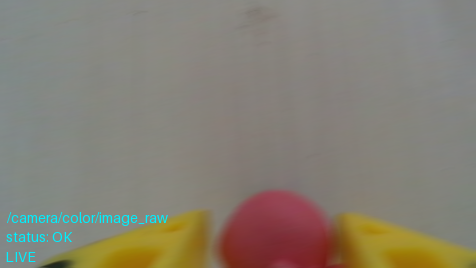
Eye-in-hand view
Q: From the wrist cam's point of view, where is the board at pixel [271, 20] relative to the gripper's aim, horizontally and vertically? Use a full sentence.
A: To aim the arm at the board at pixel [271, 20], jog it 1 millimetre to the left and 45 millimetres up.
